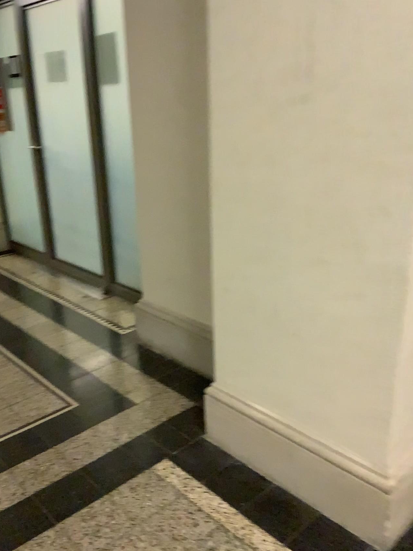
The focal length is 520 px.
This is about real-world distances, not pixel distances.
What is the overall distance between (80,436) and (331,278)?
132 cm

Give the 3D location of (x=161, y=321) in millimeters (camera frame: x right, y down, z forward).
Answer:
(-257, 262, 2928)

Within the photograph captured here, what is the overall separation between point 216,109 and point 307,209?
1.57 ft

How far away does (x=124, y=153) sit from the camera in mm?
3530

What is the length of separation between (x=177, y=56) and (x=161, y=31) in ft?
0.46

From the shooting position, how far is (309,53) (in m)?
1.45

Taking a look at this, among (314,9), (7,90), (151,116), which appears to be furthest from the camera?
(7,90)

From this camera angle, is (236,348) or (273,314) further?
(236,348)

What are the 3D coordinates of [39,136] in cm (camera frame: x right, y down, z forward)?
(-135, -112, 415)

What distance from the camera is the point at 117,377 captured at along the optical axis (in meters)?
2.73

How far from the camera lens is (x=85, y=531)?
68.5 inches

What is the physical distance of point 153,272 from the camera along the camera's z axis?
2.90 meters

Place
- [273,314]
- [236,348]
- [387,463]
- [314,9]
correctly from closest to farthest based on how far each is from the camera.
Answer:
[314,9], [387,463], [273,314], [236,348]

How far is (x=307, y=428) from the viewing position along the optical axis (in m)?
1.80

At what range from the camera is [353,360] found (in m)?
1.62

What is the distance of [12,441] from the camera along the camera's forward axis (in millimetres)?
2217

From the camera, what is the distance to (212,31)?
1.68 m

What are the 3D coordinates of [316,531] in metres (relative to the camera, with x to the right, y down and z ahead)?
(0.37, 0.85, 1.74)

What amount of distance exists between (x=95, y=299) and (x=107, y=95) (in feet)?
4.70

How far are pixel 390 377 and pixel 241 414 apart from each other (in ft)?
2.17

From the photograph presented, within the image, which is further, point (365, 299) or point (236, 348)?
point (236, 348)

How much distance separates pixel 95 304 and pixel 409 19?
2.87 metres

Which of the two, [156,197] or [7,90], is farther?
[7,90]
